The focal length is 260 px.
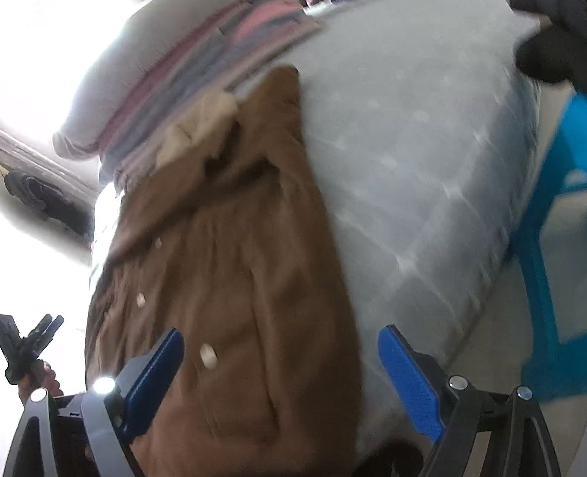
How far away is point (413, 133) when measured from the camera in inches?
8.91

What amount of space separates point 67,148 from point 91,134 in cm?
10.7

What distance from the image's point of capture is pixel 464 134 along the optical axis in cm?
19.1

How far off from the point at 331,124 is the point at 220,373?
0.292 metres

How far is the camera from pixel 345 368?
0.521 feet

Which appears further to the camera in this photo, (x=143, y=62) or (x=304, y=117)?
(x=143, y=62)

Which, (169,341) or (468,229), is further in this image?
(468,229)

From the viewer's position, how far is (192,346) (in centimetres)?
21.8

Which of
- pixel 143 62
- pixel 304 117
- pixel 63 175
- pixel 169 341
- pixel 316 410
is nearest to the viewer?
pixel 169 341

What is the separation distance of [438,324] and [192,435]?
213mm

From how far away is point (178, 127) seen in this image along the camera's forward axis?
0.630 metres

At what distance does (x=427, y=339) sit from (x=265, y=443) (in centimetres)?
13.8

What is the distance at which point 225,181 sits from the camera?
32.9 cm

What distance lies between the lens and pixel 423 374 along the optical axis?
73mm

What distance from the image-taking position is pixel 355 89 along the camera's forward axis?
0.317 meters

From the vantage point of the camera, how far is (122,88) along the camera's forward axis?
0.612 metres

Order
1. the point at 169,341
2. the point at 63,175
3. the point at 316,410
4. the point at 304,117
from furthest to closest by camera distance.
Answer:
the point at 63,175 > the point at 304,117 > the point at 316,410 > the point at 169,341

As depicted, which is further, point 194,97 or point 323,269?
point 194,97

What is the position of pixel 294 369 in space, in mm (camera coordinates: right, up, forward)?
(1, -87, 161)

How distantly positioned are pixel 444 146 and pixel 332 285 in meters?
0.158

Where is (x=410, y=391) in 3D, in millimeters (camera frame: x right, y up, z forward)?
(44, -54, 78)

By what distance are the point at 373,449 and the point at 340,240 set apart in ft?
0.553

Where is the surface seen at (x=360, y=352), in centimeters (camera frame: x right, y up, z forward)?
(4.7, -7.7, 16.6)
